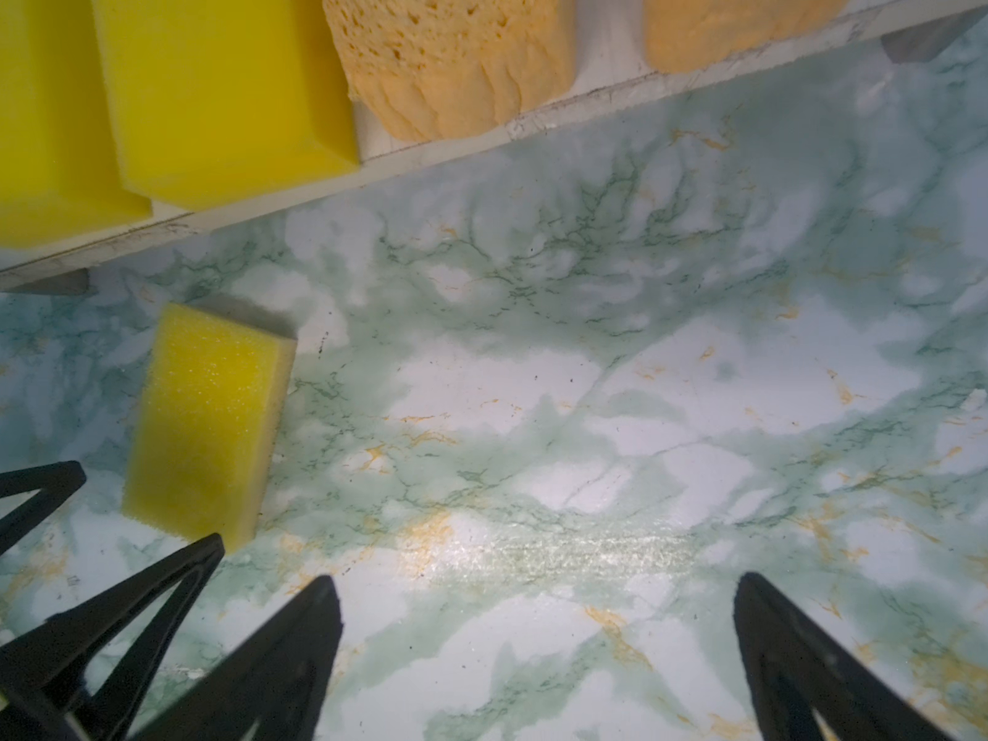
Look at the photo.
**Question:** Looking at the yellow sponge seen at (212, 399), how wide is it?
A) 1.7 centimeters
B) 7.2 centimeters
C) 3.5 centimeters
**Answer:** B

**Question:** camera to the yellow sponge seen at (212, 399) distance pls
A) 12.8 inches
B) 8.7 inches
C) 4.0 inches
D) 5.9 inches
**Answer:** B

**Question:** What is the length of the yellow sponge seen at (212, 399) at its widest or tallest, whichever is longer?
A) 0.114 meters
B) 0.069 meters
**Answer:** A

